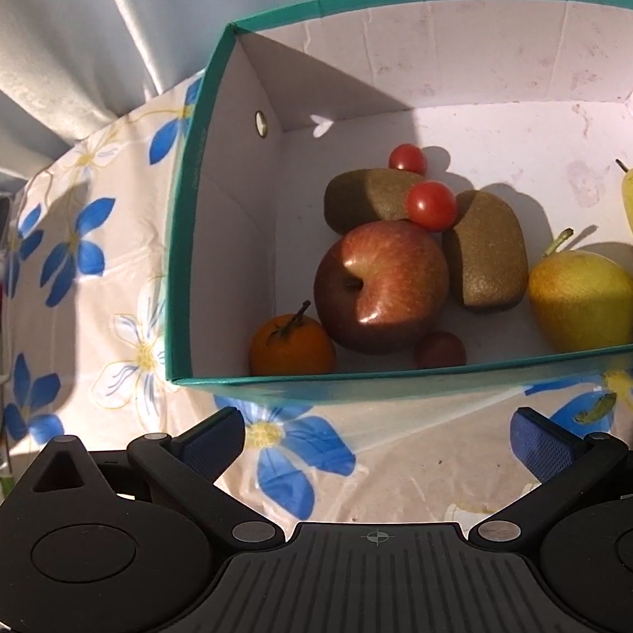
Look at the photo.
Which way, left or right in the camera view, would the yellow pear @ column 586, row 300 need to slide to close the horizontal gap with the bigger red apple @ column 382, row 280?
left

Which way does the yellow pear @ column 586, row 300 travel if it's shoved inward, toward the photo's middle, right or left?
left

